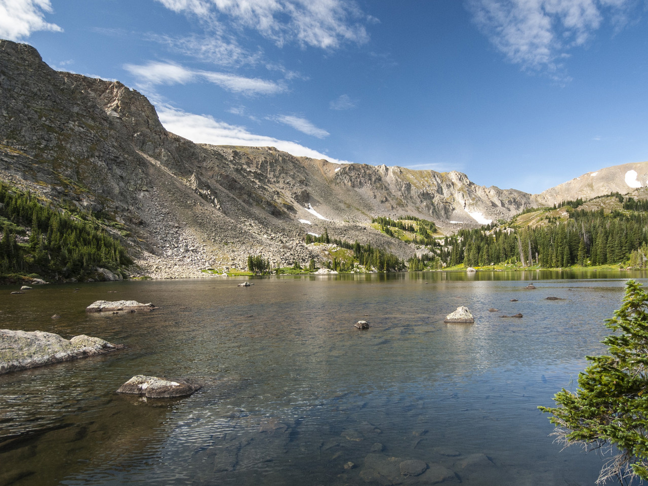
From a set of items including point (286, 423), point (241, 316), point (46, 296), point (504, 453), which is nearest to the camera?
point (504, 453)

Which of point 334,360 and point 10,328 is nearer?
point 334,360

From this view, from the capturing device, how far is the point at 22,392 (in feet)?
71.1

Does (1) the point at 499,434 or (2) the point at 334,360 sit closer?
(1) the point at 499,434

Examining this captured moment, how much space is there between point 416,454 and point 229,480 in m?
6.16

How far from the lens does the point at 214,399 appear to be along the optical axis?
65.7ft

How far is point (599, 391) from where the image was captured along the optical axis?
1081 centimetres

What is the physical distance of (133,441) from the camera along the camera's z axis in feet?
51.2

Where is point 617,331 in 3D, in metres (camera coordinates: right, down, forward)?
(28.07, 8.48, 35.16)

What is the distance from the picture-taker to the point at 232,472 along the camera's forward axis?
12.9m

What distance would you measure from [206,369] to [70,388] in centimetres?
687

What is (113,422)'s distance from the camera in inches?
684

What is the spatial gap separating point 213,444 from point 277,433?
2343 mm

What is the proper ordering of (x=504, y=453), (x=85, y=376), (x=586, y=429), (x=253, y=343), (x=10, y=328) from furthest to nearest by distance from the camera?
(x=10, y=328)
(x=253, y=343)
(x=85, y=376)
(x=504, y=453)
(x=586, y=429)

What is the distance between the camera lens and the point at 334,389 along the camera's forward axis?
20986 mm

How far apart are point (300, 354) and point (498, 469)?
61.2 ft

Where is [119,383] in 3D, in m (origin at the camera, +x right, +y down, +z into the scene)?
(-10.99, 7.72, 22.84)

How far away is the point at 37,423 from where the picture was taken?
17.5 meters

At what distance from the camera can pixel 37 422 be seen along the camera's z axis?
57.4ft

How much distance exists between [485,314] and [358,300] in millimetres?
26060

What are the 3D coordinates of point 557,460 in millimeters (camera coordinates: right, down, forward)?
(7833, 7281, 12514)

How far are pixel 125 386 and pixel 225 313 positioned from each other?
3197 centimetres

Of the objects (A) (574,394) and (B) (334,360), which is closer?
(A) (574,394)
